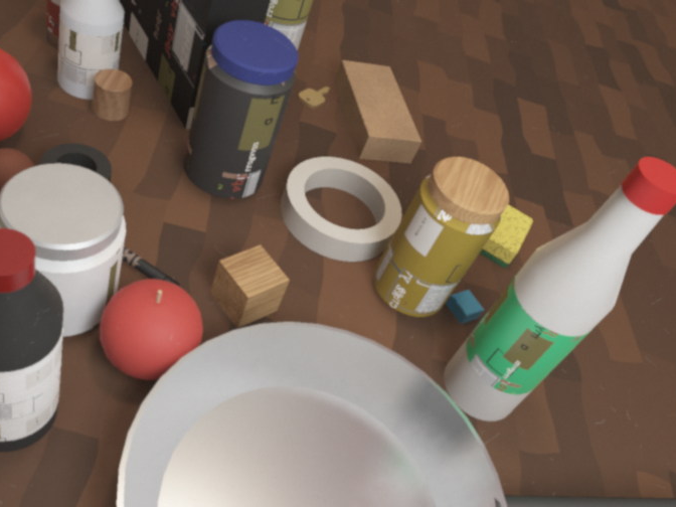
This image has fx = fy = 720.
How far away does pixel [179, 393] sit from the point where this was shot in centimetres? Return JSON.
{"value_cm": 45.2}
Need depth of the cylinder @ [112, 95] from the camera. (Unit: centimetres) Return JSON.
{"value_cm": 62.2}
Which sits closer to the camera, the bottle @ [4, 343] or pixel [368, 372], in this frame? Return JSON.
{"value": "bottle @ [4, 343]"}
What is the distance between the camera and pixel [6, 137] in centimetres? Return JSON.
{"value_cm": 56.8}
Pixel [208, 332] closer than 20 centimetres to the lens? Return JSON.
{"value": false}
